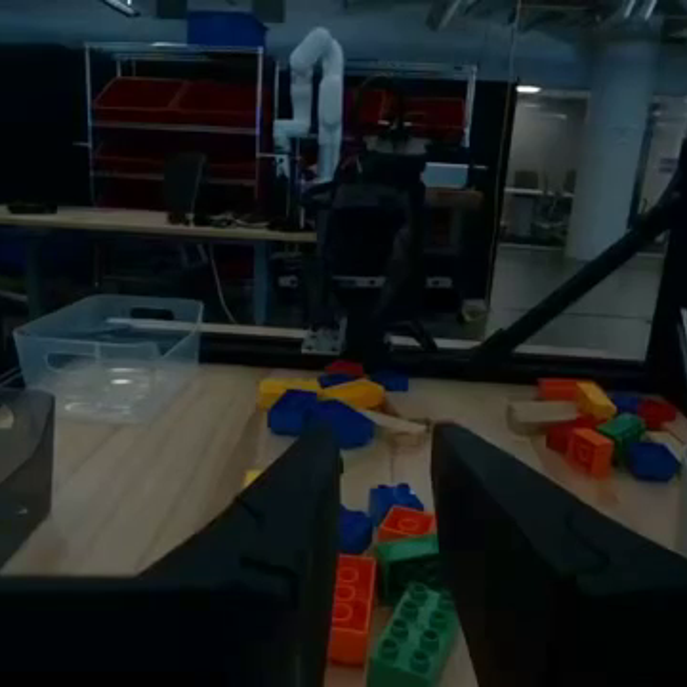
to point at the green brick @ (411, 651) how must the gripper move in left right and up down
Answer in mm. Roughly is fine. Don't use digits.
Right: twenty-seven millimetres / down: one hundred ninety-two millimetres
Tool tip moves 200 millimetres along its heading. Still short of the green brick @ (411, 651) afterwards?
No
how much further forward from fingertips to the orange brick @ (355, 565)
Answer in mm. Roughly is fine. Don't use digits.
Two hundred five millimetres
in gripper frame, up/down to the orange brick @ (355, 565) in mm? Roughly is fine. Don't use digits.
Down: one hundred ninety-one millimetres
